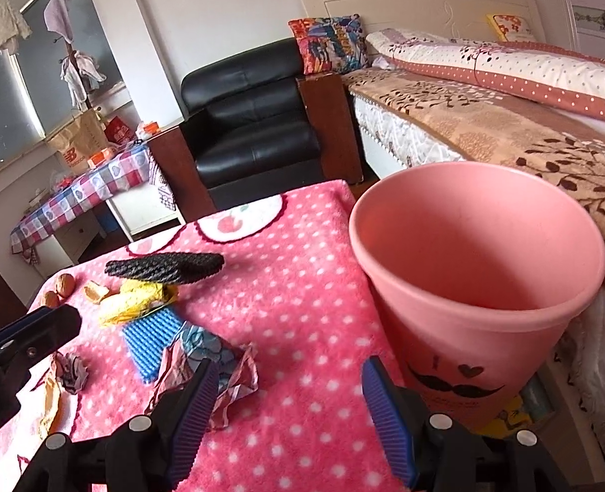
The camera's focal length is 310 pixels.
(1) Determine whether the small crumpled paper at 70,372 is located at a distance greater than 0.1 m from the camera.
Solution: yes
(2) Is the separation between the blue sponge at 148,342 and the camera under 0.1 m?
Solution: no
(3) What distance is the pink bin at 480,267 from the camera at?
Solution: 0.335 m or so.
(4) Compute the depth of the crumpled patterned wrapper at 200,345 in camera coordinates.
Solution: That's 0.178 m.
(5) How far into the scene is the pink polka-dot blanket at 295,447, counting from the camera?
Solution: 0.143 m.
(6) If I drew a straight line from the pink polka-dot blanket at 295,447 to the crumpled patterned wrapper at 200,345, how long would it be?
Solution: The distance is about 0.086 m.
